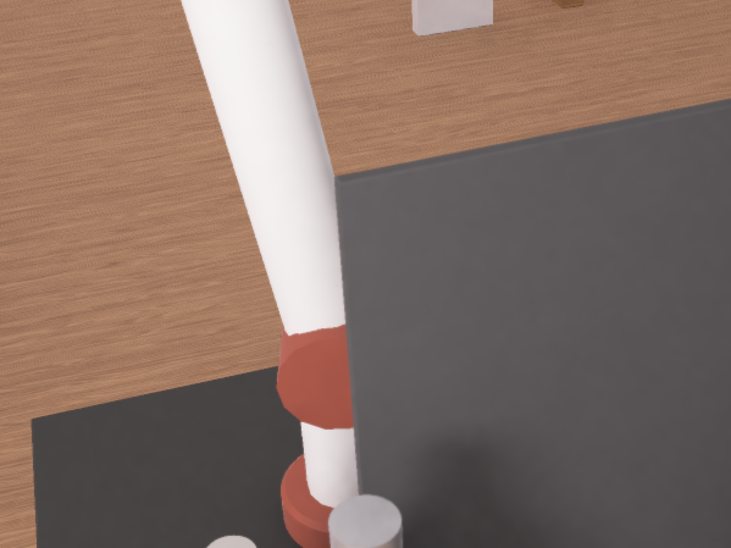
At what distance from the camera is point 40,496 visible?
924mm

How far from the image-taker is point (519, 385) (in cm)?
53.1

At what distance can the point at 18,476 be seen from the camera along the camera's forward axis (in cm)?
199.1

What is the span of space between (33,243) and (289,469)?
1.99 meters

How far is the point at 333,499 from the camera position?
2.760 feet

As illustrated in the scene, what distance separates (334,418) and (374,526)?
331 millimetres

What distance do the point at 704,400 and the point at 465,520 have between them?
0.14 meters

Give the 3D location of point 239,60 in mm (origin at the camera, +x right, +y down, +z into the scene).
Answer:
(-74, -126, 649)

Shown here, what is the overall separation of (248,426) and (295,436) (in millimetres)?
46

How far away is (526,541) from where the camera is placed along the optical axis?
1.935 ft

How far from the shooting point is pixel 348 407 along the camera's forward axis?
774 mm

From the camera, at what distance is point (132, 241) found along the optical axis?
2.69 meters

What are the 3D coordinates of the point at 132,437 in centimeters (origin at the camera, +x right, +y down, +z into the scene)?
(-20.8, 14.6, 98.2)

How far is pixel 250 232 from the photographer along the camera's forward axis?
2.69m

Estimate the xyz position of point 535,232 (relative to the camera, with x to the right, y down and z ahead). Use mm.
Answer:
(75, -18, 487)

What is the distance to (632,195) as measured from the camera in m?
0.49
